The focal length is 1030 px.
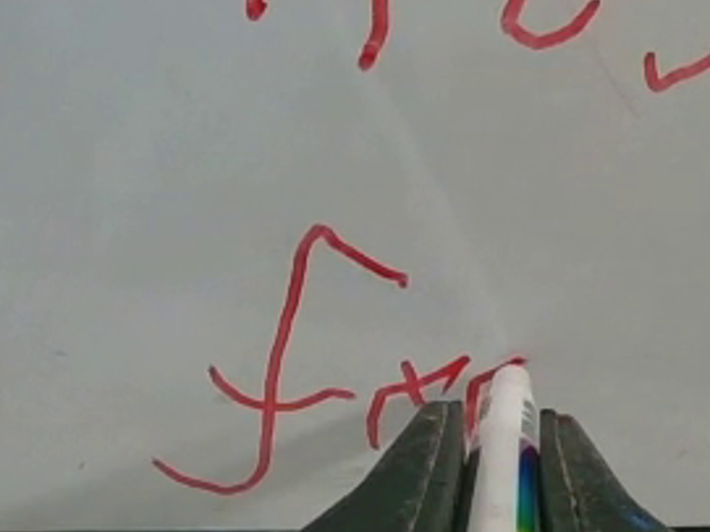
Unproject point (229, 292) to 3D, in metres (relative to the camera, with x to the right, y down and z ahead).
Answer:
(-0.021, 0.005, 0.183)

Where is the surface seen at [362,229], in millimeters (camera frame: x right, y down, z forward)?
(2, -6, 180)

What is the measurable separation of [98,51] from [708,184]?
11.0 centimetres

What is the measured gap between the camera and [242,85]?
6.30 inches

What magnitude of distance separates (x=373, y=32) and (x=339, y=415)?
3.18 inches

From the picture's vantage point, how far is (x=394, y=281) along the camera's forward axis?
18.9 cm

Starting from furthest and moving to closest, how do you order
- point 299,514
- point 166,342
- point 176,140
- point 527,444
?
point 299,514 → point 166,342 → point 176,140 → point 527,444

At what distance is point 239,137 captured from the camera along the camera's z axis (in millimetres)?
165

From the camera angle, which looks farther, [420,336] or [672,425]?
[672,425]

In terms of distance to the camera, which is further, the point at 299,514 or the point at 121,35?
the point at 299,514

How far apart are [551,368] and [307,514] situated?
0.061 meters

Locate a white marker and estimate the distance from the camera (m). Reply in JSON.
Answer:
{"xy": [509, 504], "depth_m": 0.111}

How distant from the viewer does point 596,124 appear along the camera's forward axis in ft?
0.577

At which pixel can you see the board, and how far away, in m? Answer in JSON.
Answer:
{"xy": [37, 195], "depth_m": 0.165}

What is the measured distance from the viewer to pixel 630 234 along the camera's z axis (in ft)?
0.633

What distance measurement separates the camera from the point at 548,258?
7.56 inches

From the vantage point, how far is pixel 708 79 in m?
0.175

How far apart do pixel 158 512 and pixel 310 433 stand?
0.035 metres

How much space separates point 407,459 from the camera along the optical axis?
118mm
